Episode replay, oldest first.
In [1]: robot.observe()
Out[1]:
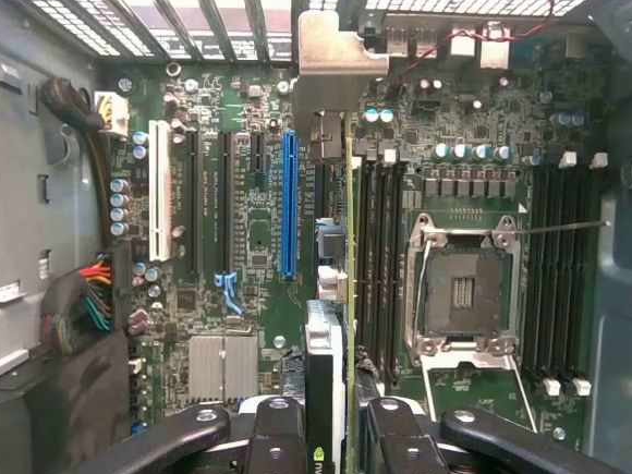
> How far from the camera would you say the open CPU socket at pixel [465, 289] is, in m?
0.287 m
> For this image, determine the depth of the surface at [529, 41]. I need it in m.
0.268 m
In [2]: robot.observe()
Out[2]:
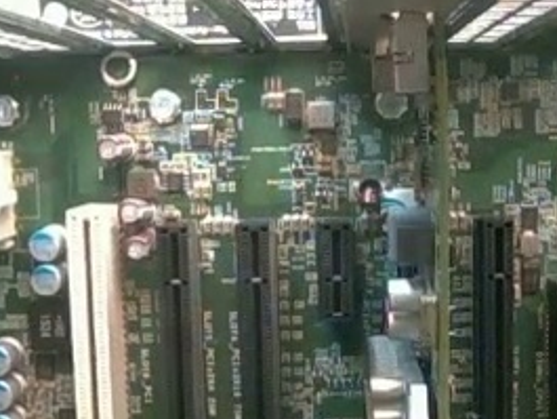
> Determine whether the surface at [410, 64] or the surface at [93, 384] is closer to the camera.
The surface at [410, 64]
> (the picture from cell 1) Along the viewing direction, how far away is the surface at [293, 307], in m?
0.283 m
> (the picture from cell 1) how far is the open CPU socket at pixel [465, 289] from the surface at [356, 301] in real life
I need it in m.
0.073 m
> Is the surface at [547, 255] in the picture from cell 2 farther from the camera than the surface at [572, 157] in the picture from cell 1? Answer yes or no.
No
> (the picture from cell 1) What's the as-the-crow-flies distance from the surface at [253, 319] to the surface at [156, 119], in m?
0.143 m
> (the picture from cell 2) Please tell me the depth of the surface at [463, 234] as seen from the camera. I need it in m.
0.213 m
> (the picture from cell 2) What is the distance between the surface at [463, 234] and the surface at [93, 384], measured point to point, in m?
0.102 m
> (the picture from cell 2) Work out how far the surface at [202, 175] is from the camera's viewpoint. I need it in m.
0.219 m
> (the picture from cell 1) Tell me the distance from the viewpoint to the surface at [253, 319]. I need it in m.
0.282 m
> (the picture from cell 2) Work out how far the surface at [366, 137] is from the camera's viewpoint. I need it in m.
0.214 m
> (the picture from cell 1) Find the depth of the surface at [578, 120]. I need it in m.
0.278 m
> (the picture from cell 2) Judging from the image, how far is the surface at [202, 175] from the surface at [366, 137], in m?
0.044 m
